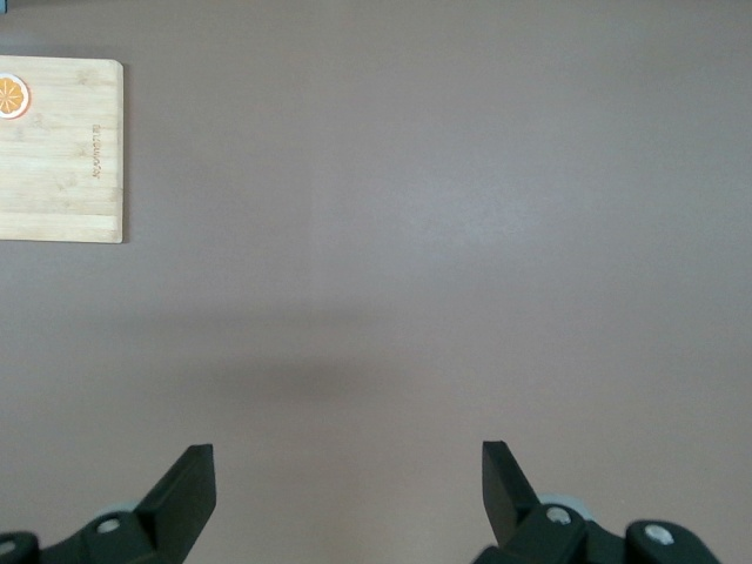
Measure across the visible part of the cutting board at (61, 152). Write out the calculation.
Actual span ≈ 23.5 cm
Edges: (61, 59), (61, 240)
Span in the image = 240 − 59 = 181 px
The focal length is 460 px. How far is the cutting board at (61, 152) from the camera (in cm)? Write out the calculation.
Depth = focal length × actual span / span in the image = 460 × 23.5 / 181 = 59.7 cm
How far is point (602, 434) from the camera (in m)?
0.621
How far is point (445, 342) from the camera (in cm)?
61.7
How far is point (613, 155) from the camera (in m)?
0.593
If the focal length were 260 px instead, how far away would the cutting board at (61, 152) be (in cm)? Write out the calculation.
Depth = focal length × actual span / span in the image = 260 × 23.5 / 181 = 33.8 cm
